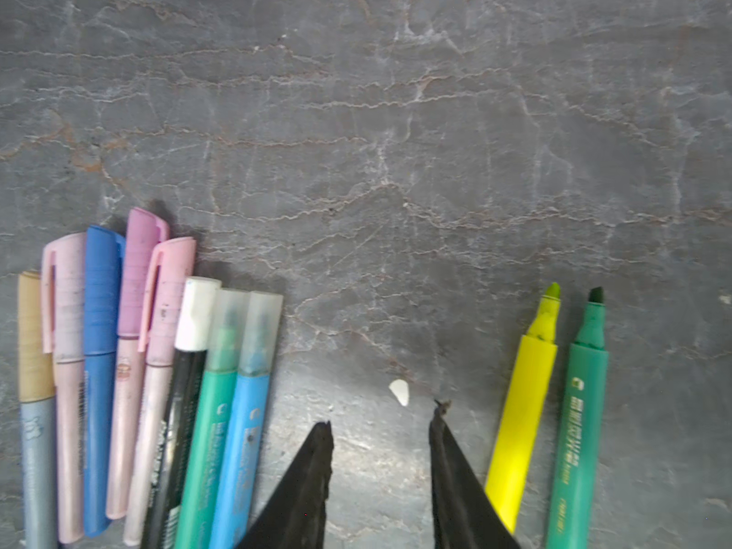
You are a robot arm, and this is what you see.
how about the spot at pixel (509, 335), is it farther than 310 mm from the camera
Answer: nope
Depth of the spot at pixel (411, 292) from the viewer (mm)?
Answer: 154 mm
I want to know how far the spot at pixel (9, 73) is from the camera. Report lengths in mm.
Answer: 170 mm
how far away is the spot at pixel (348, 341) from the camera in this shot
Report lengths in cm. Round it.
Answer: 16 cm
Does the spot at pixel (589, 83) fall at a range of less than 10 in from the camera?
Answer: yep
